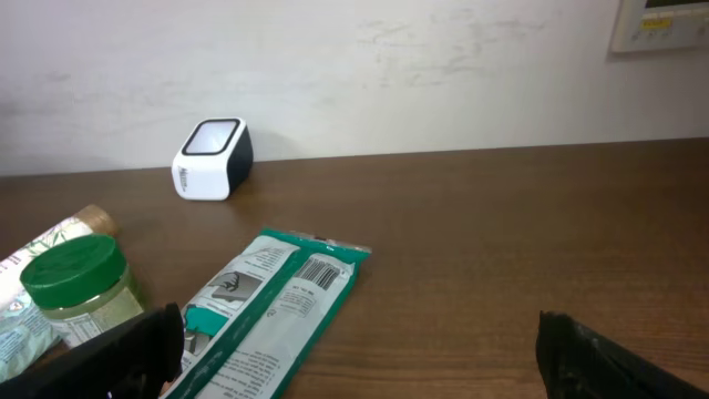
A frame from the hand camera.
**Would the gripper fingertips overshoot the green packet given a forward move of 23 centimeters?**
Yes

**Is the direct distance between the green jar and the gripper's fingertips at most 10 centimeters?**
No

**The green jar is the target. Which way does the green packet have to move in the image to reach it, right or left?**
Left

